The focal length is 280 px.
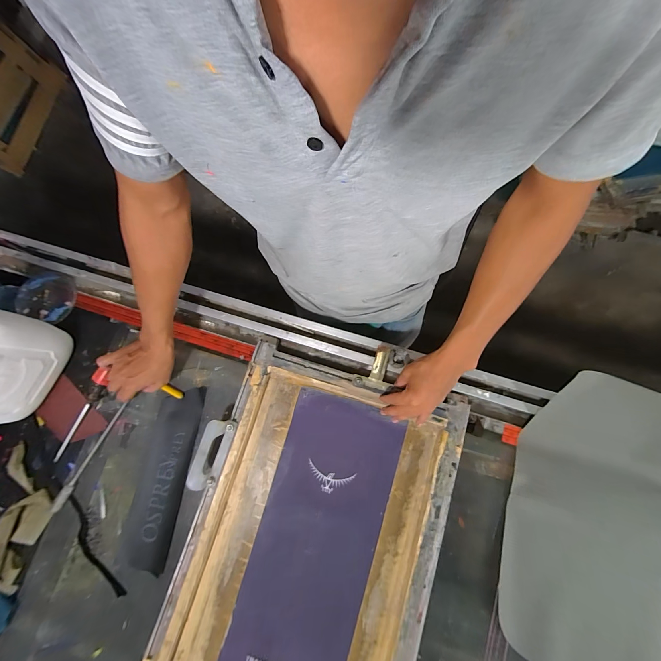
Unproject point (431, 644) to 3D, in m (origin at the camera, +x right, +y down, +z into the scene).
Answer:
(0.172, 0.532, 0.480)

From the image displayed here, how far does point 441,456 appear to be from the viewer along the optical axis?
1.681 ft

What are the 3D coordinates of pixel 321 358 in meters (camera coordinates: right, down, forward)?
(-0.017, 0.056, 0.575)

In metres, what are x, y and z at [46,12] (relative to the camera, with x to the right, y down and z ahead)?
(-0.188, -0.210, 0.187)

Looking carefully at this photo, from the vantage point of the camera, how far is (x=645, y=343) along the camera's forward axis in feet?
4.240

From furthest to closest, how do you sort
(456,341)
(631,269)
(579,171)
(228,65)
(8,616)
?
(631,269) > (8,616) > (456,341) > (579,171) > (228,65)

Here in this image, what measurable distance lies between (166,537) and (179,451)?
14.7 cm

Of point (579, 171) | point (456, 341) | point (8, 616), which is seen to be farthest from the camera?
point (8, 616)

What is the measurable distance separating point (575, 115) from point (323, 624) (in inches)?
28.49

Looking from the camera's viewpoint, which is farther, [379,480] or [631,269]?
[631,269]

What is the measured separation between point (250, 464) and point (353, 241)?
1.489 ft

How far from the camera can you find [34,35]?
1.464 m

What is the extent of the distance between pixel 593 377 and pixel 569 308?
1236 millimetres

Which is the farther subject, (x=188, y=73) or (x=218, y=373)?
(x=218, y=373)

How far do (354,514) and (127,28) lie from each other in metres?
0.647

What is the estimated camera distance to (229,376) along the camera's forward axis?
57.4 cm

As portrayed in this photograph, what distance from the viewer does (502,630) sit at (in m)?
0.473

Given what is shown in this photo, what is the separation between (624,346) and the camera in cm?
129.5

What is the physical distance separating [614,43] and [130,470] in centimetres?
78.2

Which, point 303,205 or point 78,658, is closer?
point 303,205

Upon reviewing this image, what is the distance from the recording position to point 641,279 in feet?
4.425

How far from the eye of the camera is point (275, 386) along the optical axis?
568 mm

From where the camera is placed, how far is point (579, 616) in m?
0.470
